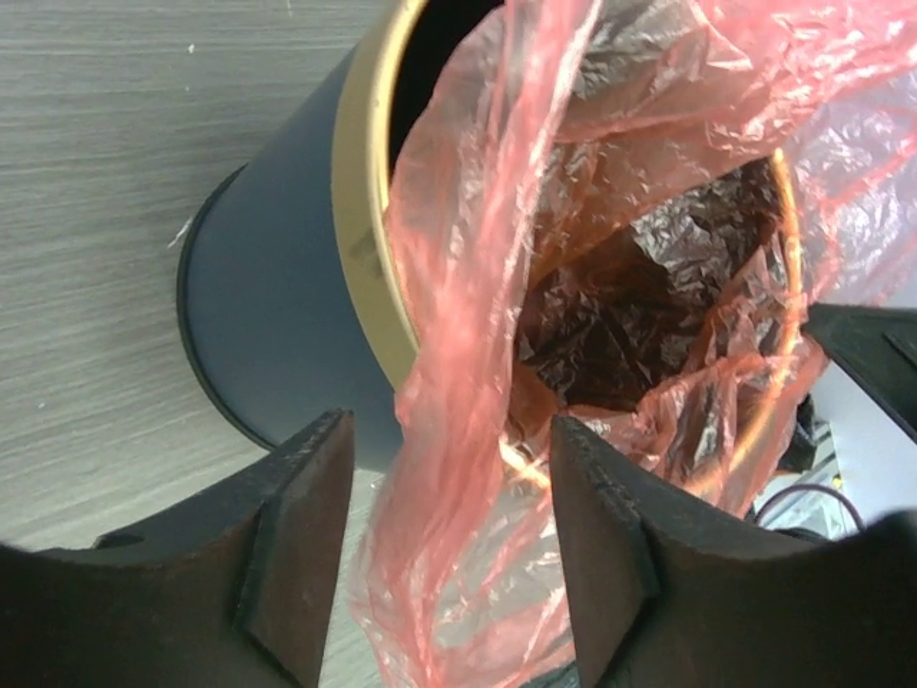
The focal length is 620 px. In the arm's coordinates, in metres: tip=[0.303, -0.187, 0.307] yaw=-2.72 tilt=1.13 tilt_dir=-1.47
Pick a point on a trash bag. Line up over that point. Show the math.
Trash bag: pixel (677, 164)
Going straight down, the gripper lands at: (196, 435)
Offset right in the picture ~ 0.078 m
Offset up in the picture ~ 0.082 m
Picture right, in the arm's axes = (cos(yaw), sin(yaw)) = (cos(-2.72), sin(-2.72)) = (-0.912, -0.409)
Picture up, in the arm's axes = (-sin(yaw), cos(yaw)) = (0.409, -0.912)
Move = offset right * picture right + offset up * picture up = 0.078 * (-0.912, -0.409) + 0.082 * (0.409, -0.912) = (-0.038, -0.107) m
New position = tip + move = (0.303, -0.187) + (-0.038, -0.107) = (0.265, -0.294) m
Length of the move = sqrt((-0.038)**2 + (-0.107)**2) = 0.114 m
Lined up already (within 0.02 m)? 0.114 >= 0.02, so no
